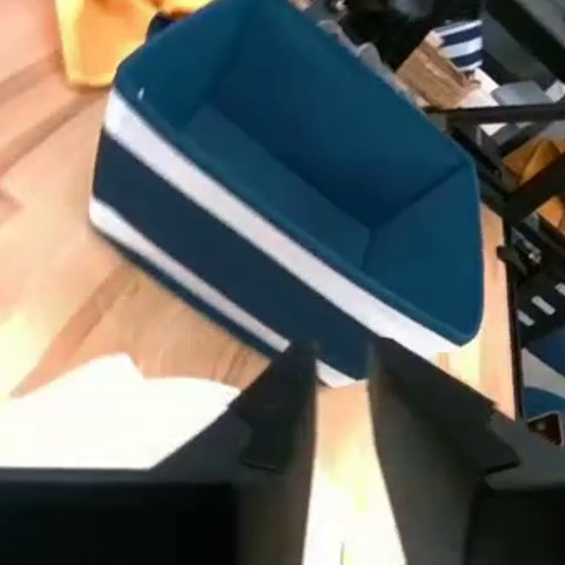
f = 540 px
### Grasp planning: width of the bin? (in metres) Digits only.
0.265

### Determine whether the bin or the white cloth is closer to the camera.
white cloth

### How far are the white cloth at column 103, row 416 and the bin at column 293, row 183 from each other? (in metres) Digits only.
0.326

